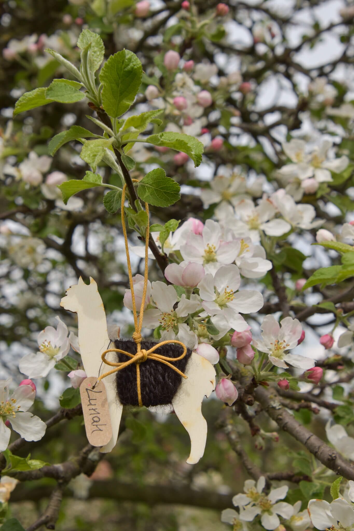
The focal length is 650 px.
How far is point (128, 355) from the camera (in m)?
0.390
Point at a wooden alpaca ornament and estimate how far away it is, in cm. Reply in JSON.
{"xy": [102, 342], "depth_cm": 39.8}
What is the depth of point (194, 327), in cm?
40.8
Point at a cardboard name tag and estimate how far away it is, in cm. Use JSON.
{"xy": [95, 411], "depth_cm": 38.0}
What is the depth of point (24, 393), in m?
0.432
